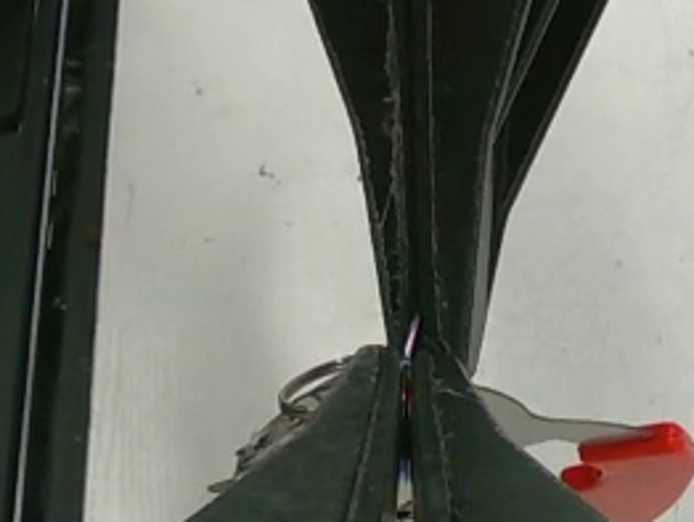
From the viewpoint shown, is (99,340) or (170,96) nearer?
(99,340)

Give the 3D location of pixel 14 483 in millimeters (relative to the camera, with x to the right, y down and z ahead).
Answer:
(-119, 80, 385)

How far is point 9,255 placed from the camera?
0.42 m

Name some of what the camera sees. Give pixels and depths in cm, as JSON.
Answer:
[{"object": "red tag", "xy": [637, 467], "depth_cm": 19.4}]

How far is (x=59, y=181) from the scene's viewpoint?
44.3cm

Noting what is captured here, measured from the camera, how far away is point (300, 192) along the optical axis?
443mm

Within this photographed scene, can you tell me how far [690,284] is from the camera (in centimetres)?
43.6

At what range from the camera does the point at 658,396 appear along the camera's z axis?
41.2cm

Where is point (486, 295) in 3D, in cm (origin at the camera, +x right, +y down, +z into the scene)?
(2.2, 0.5, 16.7)

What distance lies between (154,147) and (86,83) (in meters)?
0.05

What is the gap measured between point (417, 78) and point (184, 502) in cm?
27.6

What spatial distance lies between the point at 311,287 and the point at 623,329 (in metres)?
0.13

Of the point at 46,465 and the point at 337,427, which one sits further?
the point at 46,465

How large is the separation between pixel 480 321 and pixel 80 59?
349mm

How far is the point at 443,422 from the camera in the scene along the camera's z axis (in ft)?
0.37

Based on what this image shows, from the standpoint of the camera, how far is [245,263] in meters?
0.43

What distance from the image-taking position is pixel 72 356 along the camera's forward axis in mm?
409

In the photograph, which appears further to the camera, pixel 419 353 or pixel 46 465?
pixel 46 465
